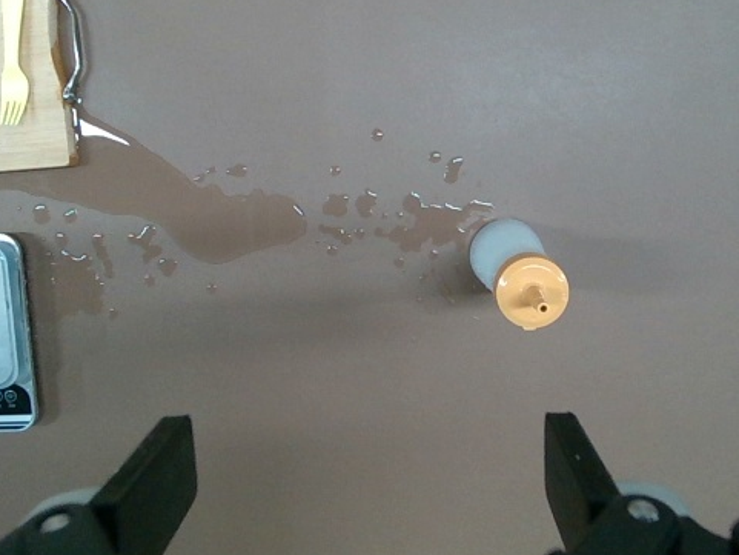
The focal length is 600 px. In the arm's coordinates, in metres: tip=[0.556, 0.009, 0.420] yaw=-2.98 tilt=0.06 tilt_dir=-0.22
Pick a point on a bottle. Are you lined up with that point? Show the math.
Bottle: at (527, 283)
Where the gripper would land: (420, 225)
Offset right in the picture ≈ 0.082 m
Offset up in the picture ≈ -0.023 m
Picture right, in the arm's axes = (cos(yaw), sin(yaw)) = (cos(-2.98), sin(-2.98)) = (-0.987, -0.161)
Picture up, in the arm's axes = (-sin(yaw), cos(yaw)) = (0.161, -0.987)
Move = offset right × picture right + offset up × picture up = 0.082 × (-0.987, -0.161) + (-0.023) × (0.161, -0.987) = (-0.085, 0.009) m
Target = tip + move = (0.556, 0.009) + (-0.085, 0.009) = (0.471, 0.018) m
Length of the move = √((-0.085)² + 0.009²) = 0.085 m
Lined up (within 0.02 m)? 0.085 ≥ 0.02, so no
